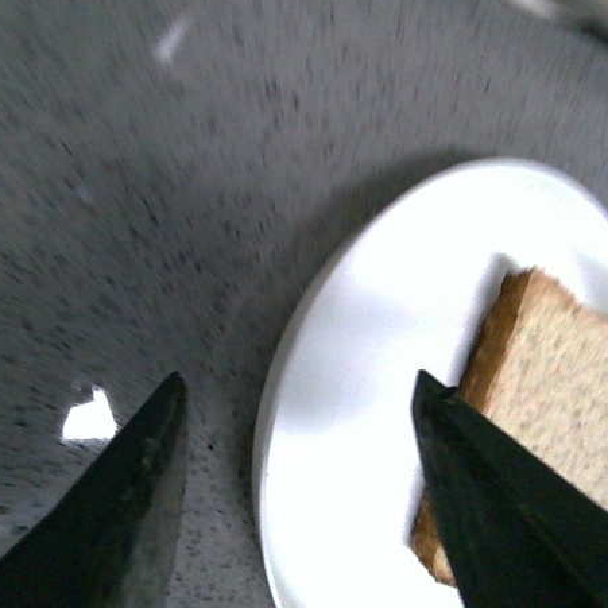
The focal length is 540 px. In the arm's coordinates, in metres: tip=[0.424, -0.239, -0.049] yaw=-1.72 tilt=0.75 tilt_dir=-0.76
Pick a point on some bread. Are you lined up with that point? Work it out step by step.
Bread: pixel (573, 384)
Where the gripper would land if it went straight down: (194, 371)
Gap right in the image ≈ 0.129 m
Gap up in the image ≈ -0.005 m
Image right, in the arm's axes = (cos(yaw), sin(yaw)) = (cos(-1.72), sin(-1.72)) = (-0.149, -0.989)
Image up, in the arm's axes = (-sin(yaw), cos(yaw)) = (0.989, -0.149)
Move = gap right * image right + gap up * image up = 0.129 * (-0.149, -0.989) + (-0.005) * (0.989, -0.149) = (-0.024, -0.127) m
Target = tip + move = (0.424, -0.239) + (-0.024, -0.127) = (0.400, -0.366) m
Length of the move = sqrt((-0.024)^2 + (-0.127)^2) = 0.129 m
Lined up (within 0.02 m)? 0.129 >= 0.02, so no
